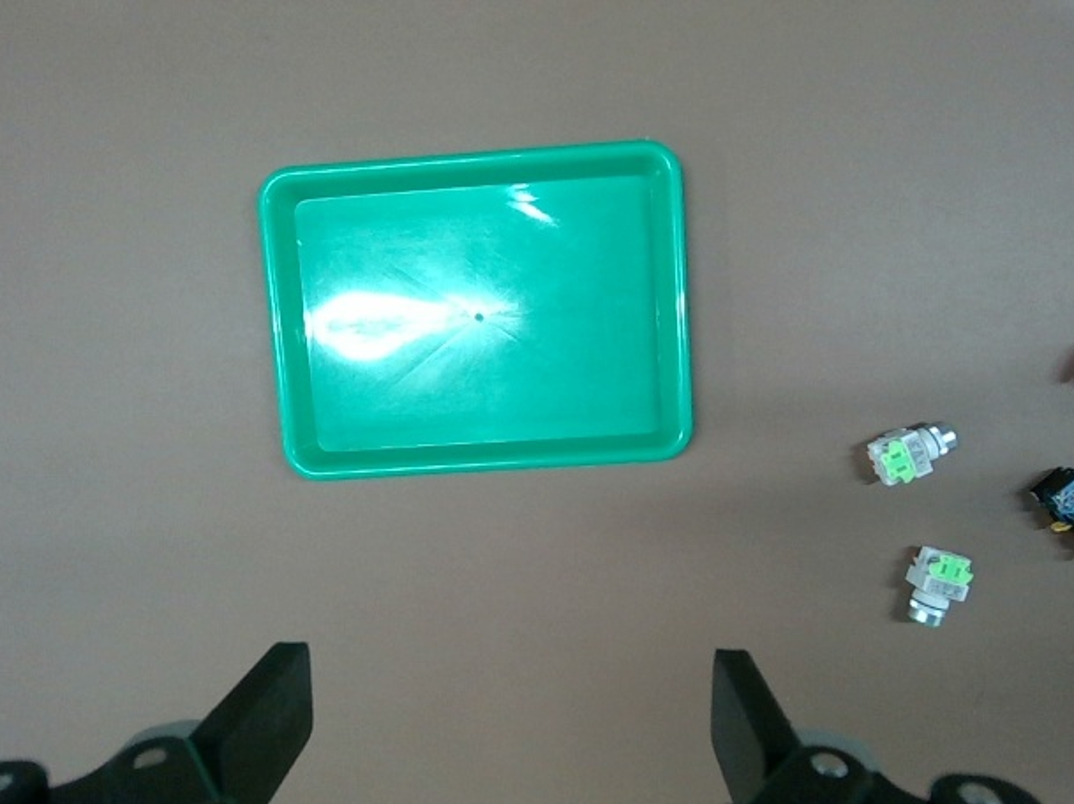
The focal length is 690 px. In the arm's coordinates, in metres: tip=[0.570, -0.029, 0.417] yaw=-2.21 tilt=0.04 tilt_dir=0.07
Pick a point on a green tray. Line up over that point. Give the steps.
Green tray: at (478, 309)
Spot straight below the gripper: (556, 473)
Offset right in the image ≈ -0.062 m
Offset up in the image ≈ 0.140 m
Image right, in the arm's axes = (cos(yaw), sin(yaw)) = (cos(-2.21), sin(-2.21)) = (-0.597, -0.803)
Image up, in the arm's axes = (-sin(yaw), cos(yaw)) = (0.803, -0.597)
Move = offset right × image right + offset up × image up = -0.062 × (-0.597, -0.803) + 0.140 × (0.803, -0.597) = (0.149, -0.034) m
Goal = tip + move = (0.570, -0.029) + (0.149, -0.034) = (0.719, -0.063) m
Distance to move = √(0.149² + (-0.034)²) = 0.153 m
Lined up before the move (within 0.02 m)? 0.153 ≥ 0.02, so no
